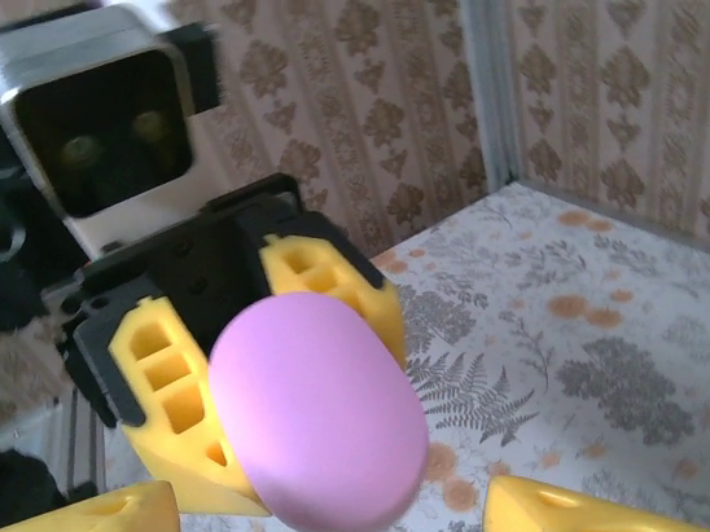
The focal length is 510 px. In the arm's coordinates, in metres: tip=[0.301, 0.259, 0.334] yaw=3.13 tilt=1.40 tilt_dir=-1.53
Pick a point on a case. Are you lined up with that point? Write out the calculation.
Case: at (315, 416)
Going straight down, the gripper lands at: (334, 509)
Gap right in the picture: about -0.001 m
Gap up in the picture: about 0.016 m
Picture right, in the arm's axes = (cos(yaw), sin(yaw)) = (cos(3.13), sin(3.13)) = (-1.000, 0.012)
Picture up, in the arm's axes = (-sin(yaw), cos(yaw)) = (-0.012, -1.000)
Move = gap right * picture right + gap up * picture up = -0.001 * (-1.000, 0.012) + 0.016 * (-0.012, -1.000) = (0.001, -0.016) m
New position = tip + move = (0.301, 0.259) + (0.001, -0.016) = (0.302, 0.243) m
Length of the move = sqrt(0.001^2 + (-0.016)^2) = 0.016 m
Lined up (within 0.02 m)? 0.016 < 0.02, so yes
